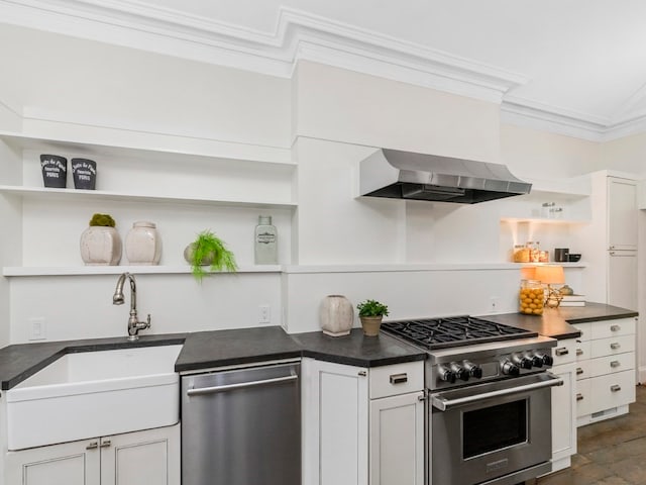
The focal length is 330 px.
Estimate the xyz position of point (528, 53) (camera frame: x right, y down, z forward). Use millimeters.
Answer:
(1606, -1480, 2572)

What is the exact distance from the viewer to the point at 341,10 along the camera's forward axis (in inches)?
83.3

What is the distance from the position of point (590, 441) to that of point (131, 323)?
3.46 metres

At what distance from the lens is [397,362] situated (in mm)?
1713

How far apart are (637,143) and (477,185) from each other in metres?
3.08

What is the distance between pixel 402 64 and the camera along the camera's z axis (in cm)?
251

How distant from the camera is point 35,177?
6.52ft

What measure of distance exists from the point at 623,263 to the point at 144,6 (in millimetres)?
4825

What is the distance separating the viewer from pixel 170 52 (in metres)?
2.23

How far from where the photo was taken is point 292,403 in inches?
68.4

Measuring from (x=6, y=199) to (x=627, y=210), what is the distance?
5.31 metres

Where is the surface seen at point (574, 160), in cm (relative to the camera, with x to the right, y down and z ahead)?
(290, -95, 379)

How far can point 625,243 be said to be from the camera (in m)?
3.51

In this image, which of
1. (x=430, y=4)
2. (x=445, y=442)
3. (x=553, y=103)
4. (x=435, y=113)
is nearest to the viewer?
(x=445, y=442)

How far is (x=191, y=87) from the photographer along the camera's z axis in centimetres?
228

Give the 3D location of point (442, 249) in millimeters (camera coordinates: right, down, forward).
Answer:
(980, 54, 2695)

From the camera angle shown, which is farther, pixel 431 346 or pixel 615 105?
pixel 615 105

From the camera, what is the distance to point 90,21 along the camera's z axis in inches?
81.0

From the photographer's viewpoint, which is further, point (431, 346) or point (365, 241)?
point (365, 241)

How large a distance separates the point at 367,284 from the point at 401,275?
0.28 metres

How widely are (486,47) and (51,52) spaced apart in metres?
2.95

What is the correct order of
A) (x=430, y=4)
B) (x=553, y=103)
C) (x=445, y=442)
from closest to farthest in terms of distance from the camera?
(x=445, y=442)
(x=430, y=4)
(x=553, y=103)

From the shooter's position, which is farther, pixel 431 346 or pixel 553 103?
pixel 553 103
